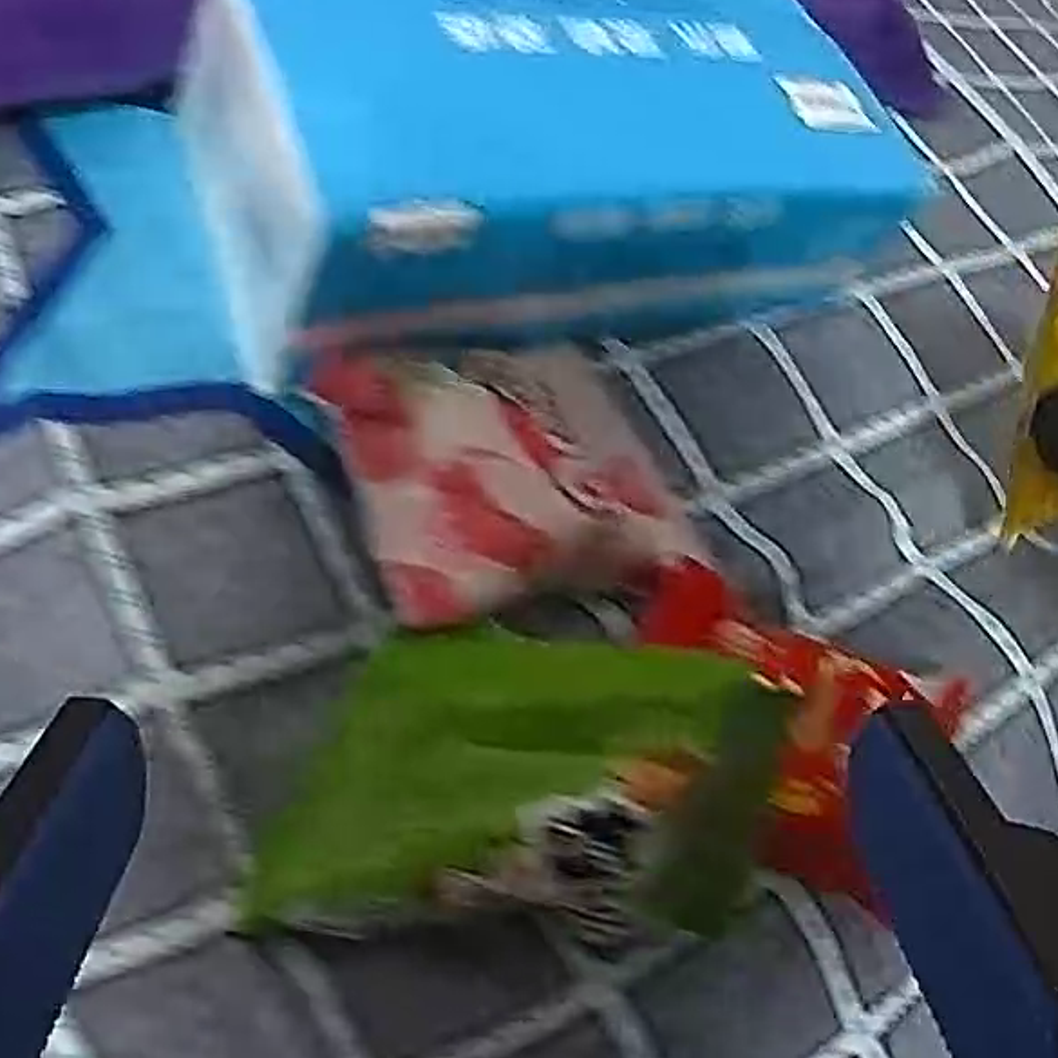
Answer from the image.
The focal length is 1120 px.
Compared with the red pack at (691, 615), does the green snack packet at (590, 787) need the focus ring turned more toward minimum focus? yes
Is pulling the red pack at (691, 615) to the left in the photo a way to move it away from the blue tissue pack at (429, 141)? no
Should the photographer's focus distance for the green snack packet at (590, 787) be set nearer or farther compared with that for the red pack at (691, 615)? nearer
If the robot turned its wrist camera as little as possible so that the red pack at (691, 615) just slipped out of view, would it turn left or right? left
Which way would a fan aimed from the green snack packet at (590, 787) at the blue tissue pack at (429, 141) push the air, right or left as seen by the camera? left
